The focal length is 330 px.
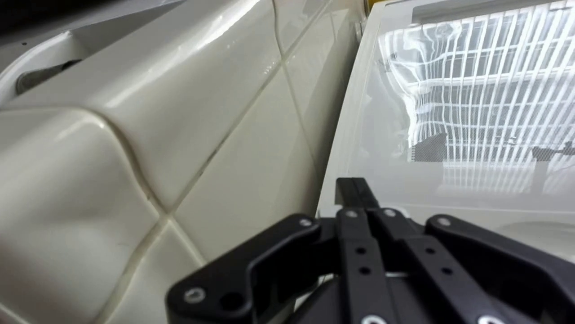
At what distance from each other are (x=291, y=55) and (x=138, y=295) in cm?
20.1

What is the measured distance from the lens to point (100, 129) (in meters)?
0.108

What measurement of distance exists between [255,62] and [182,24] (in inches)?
2.00

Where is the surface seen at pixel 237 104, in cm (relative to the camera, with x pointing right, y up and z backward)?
(-2.9, 3.4, -18.8)

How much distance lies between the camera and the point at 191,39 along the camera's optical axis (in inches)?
6.08

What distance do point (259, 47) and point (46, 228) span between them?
15.8 centimetres

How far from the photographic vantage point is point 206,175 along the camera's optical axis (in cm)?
16.2

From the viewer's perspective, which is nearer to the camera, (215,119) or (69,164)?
(69,164)

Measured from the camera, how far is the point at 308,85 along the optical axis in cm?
29.6

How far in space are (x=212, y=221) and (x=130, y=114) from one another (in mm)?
69

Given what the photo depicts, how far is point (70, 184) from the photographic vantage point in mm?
97

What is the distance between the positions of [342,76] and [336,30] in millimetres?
55

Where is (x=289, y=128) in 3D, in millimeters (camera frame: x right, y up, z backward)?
(0, 27, -256)

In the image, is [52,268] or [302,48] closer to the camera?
[52,268]

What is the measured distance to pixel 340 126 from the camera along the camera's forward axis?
31.3 centimetres

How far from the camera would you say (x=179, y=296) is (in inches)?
3.28

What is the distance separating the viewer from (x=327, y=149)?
34.5 cm

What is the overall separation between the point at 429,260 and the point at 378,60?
411 millimetres

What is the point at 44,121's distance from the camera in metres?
0.101

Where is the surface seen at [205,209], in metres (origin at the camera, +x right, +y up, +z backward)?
(-0.041, -0.022, -0.161)

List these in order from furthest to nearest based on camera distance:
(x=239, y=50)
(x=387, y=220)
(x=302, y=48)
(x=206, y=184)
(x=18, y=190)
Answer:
(x=302, y=48) > (x=239, y=50) > (x=206, y=184) > (x=387, y=220) > (x=18, y=190)

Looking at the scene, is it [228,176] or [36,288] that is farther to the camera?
[228,176]

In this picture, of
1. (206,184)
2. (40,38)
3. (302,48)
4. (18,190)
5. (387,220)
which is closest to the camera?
(18,190)
